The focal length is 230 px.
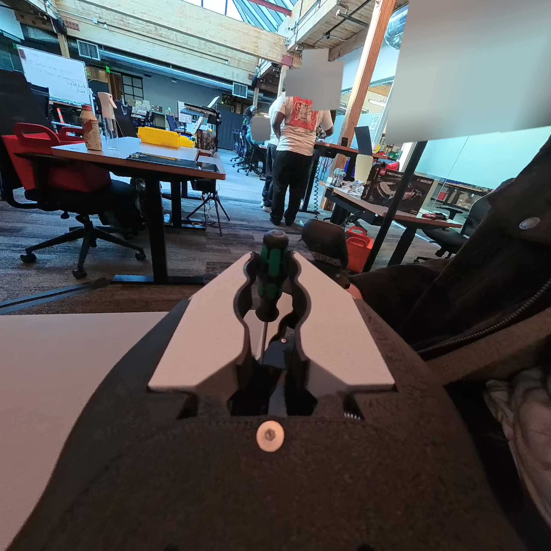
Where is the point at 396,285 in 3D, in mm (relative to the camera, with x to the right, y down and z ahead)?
(184, 16, 352)

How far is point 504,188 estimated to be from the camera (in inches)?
9.63

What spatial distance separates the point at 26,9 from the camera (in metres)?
4.835

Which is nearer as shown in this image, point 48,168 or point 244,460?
point 244,460

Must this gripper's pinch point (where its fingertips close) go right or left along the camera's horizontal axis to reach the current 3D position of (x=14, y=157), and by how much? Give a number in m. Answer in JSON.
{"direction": "left", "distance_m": 1.317}

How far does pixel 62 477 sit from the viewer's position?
4.7 centimetres

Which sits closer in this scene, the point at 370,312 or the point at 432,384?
the point at 432,384

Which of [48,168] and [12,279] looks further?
[12,279]

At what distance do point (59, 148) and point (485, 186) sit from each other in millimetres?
4320

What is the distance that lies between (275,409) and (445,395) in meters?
0.249

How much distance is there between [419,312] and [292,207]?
2.845 meters

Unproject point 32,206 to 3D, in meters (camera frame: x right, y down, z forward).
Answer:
(-1.423, -0.404, 1.352)

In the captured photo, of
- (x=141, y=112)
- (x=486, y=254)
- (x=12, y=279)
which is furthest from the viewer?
(x=141, y=112)

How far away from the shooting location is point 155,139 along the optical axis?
1.827 metres

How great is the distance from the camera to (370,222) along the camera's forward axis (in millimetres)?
1818

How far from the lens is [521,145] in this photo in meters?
2.755

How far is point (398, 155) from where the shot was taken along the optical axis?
4.290m

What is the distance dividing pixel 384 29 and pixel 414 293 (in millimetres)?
4418

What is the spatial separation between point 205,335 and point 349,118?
14.219ft

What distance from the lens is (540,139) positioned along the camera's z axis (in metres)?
2.613

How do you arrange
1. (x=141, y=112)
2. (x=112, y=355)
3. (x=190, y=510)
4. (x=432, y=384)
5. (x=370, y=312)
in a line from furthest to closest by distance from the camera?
(x=141, y=112) → (x=112, y=355) → (x=370, y=312) → (x=432, y=384) → (x=190, y=510)

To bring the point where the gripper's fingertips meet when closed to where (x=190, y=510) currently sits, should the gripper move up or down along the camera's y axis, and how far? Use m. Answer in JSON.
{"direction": "down", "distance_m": 0.055}

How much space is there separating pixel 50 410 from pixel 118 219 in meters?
2.046

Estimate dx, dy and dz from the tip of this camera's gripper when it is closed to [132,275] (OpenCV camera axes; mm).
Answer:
(-946, 17, 1376)

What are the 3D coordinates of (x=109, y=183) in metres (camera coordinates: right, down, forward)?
(-1.139, -0.630, 1.589)

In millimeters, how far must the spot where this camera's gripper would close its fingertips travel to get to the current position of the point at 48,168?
1680

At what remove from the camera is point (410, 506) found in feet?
0.134
